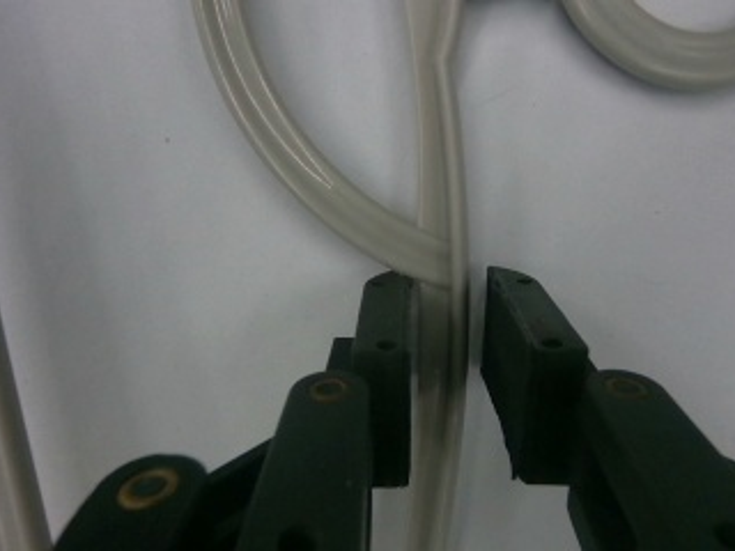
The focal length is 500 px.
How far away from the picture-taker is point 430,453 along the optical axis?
9.3 cm

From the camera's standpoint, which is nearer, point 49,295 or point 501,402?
point 501,402

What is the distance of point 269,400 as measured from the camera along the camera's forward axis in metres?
0.11

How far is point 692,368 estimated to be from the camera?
0.11 meters

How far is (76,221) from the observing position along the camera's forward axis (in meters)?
0.12

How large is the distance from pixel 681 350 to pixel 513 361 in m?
0.06

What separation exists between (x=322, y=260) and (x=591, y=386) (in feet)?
0.21

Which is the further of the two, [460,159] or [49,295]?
[49,295]

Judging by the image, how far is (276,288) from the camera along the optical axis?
0.11 m

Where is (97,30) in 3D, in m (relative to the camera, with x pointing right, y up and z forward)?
(-0.058, 0.053, 0.112)

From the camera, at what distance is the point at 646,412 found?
2.41 inches

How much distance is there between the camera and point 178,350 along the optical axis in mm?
115

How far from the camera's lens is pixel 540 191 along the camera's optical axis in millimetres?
107

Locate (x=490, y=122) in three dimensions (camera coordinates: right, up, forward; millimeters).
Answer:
(27, 33, 107)

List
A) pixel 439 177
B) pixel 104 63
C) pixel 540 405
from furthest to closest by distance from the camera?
1. pixel 104 63
2. pixel 439 177
3. pixel 540 405

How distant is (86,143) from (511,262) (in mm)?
96
